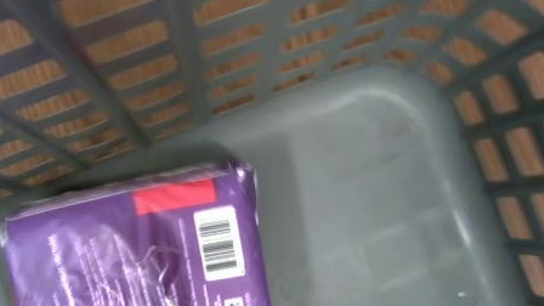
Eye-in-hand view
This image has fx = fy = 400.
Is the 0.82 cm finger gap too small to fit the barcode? Yes
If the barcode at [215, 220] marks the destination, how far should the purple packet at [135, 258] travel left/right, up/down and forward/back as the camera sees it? 3.7 cm right / 1.7 cm up / 0.1 cm forward
